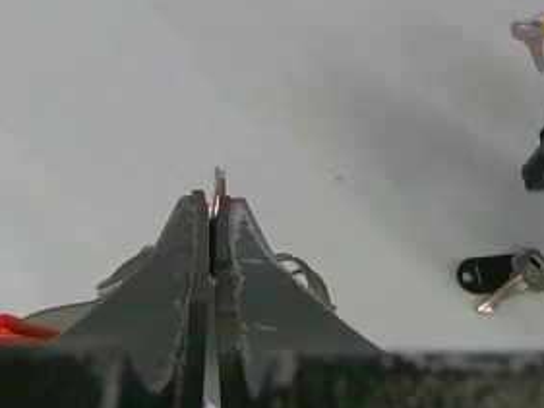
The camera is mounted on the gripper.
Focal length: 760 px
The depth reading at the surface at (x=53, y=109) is 535 millimetres.
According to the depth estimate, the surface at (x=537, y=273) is 448 millimetres from the camera.
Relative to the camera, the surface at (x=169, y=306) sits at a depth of 93 millimetres.
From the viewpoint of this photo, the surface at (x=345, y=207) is 478 millimetres away.
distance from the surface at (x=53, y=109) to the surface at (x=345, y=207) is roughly 223 millimetres
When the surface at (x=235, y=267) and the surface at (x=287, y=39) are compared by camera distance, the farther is the surface at (x=287, y=39).
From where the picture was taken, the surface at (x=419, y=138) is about 509 millimetres away.
